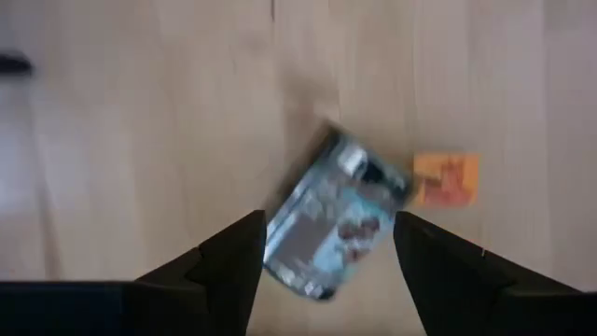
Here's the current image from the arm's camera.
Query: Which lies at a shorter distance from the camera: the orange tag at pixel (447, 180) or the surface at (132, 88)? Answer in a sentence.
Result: I'd say the orange tag at pixel (447, 180).
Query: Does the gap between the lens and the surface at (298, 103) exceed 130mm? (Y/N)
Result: Y.
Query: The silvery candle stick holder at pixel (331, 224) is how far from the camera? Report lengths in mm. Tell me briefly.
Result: Approximately 196mm.
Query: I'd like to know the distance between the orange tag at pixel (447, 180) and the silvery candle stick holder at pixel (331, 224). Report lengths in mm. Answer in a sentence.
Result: I'd say 91mm.
